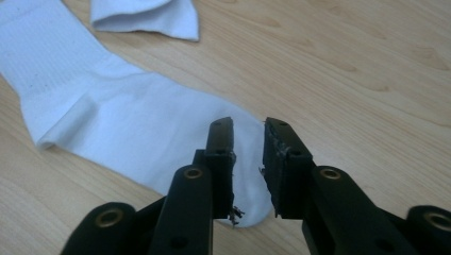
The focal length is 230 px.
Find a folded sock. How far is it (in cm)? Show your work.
Position in the image: (144, 16)
Edges: (90, 20), (198, 20)
Apparent size = 198 − 90 = 108 px
Physical size ≈ 8.9 cm
Depth = focal length × physical size / apparent size = 230 × 8.9 / 108 = 19.0 cm
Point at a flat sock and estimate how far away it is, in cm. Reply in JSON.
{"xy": [132, 118], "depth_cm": 17.6}
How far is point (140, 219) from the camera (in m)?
0.063
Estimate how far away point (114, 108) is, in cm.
17.6
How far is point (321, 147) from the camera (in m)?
0.188
